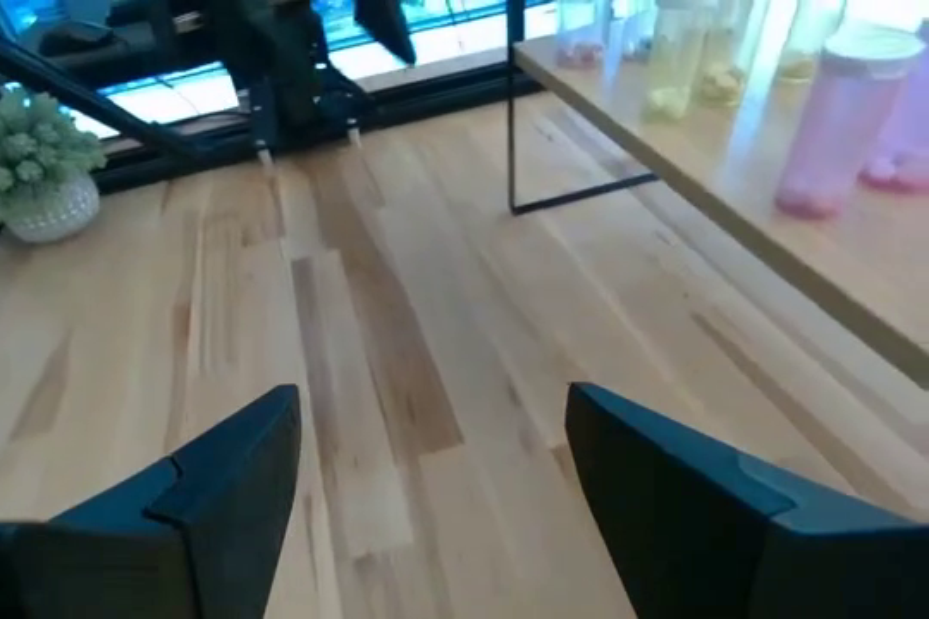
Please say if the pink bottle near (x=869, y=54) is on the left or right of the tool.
right
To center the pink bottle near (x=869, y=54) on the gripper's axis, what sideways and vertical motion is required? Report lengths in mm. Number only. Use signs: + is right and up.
(145, 71)
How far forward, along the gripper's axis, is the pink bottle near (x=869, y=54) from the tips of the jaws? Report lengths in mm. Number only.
102
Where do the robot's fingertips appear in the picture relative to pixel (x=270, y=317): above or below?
below
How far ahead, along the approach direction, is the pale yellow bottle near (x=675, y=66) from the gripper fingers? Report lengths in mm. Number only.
208
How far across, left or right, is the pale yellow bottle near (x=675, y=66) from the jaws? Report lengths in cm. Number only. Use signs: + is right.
13.2
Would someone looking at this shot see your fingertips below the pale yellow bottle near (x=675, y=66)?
yes
